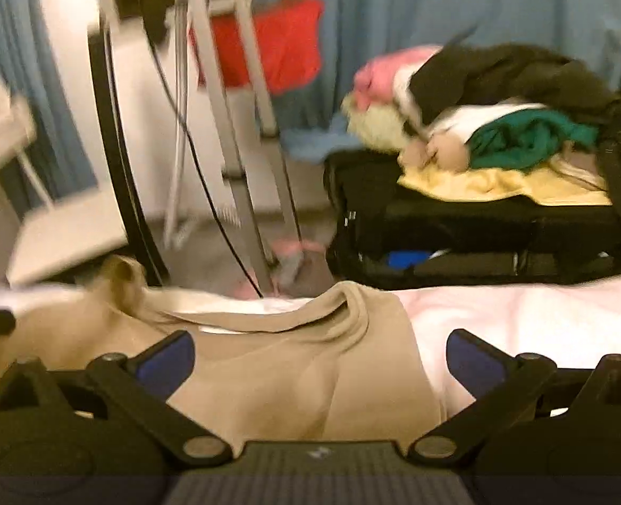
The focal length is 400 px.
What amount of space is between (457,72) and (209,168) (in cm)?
102.3

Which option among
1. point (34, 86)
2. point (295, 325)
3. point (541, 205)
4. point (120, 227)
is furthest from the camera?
point (34, 86)

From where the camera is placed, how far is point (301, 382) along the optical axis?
26.1 cm

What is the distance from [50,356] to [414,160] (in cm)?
76.7

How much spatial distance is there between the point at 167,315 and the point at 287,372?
0.119 metres

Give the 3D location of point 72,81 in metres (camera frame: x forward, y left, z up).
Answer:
(1.302, 0.990, 0.694)

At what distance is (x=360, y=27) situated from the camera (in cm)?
100.9

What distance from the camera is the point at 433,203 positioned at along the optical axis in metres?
0.721

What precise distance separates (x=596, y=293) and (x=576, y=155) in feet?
2.013

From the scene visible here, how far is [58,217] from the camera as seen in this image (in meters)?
1.056

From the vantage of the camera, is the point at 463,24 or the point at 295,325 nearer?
the point at 295,325

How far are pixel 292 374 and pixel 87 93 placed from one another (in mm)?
1576

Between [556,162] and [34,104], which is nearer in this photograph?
[556,162]

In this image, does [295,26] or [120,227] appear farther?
[120,227]

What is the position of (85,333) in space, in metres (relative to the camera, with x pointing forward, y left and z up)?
(0.293, 0.192, -0.070)

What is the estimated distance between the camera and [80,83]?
4.288 feet

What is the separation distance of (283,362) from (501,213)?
57.5 centimetres

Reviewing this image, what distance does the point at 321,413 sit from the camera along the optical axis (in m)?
0.238

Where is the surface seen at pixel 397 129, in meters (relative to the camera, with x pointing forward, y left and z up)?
(0.889, -0.206, 0.290)

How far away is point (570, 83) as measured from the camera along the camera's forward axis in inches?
25.09

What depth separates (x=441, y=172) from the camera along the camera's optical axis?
2.520 feet

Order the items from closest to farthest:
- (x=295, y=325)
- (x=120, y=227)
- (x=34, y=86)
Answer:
1. (x=295, y=325)
2. (x=120, y=227)
3. (x=34, y=86)

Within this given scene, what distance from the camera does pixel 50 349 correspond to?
0.280 m
